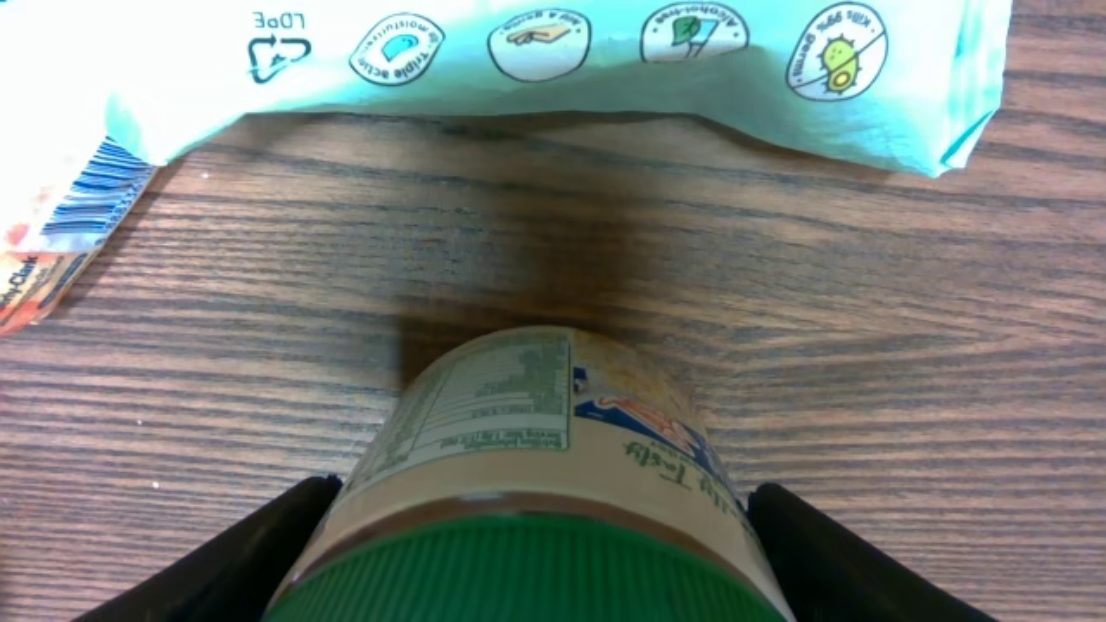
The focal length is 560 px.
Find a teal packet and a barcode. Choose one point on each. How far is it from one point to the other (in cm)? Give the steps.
Teal packet: at (854, 80), depth ≈ 7.4 cm
Barcode: at (106, 190), depth ≈ 9.4 cm
Difference in the image plane ≈ 11.6 cm
Depth difference = 9.4 - 7.4 = 2.0 cm
Total distance = sqrt(difference in the image plane^2 + depth difference^2) = sqrt(11.6^2 + 2.0^2) = 11.8 cm
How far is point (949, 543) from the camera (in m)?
0.124
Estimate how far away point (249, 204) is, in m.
0.107
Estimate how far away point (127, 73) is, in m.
0.078
